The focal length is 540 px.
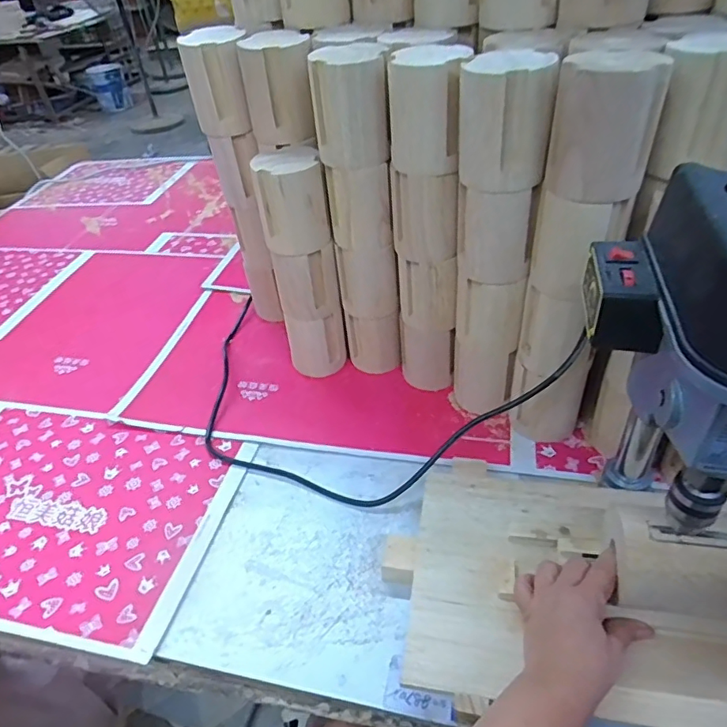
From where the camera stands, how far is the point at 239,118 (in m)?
0.633

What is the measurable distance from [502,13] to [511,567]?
1.769ft

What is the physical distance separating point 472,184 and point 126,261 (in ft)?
2.591

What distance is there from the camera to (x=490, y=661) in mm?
431

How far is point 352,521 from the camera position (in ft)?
1.889

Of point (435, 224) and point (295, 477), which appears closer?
point (435, 224)

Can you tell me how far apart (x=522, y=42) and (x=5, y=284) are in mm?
1003

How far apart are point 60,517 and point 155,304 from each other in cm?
42.3

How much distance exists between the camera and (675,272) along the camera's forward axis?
0.324m

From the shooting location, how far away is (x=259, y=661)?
1.552 ft

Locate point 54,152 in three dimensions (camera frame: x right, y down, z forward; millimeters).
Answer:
(-873, -596, 1519)

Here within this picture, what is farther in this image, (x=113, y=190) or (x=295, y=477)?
(x=113, y=190)

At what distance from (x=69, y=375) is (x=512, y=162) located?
0.687m

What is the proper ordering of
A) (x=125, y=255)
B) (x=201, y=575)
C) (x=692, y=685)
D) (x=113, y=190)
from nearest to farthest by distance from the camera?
(x=692, y=685), (x=201, y=575), (x=125, y=255), (x=113, y=190)

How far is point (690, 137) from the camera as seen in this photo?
439 mm

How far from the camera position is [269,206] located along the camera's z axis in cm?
59.8

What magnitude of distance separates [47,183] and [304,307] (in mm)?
1180

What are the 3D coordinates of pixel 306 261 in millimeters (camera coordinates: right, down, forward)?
(-67, -120, 632)

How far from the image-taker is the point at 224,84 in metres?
0.610

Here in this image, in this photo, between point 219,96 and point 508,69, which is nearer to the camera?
point 508,69

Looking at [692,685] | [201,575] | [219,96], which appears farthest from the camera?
[219,96]

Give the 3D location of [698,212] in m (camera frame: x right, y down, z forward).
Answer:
(0.192, -0.087, 0.308)

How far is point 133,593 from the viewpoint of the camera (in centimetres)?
52.4
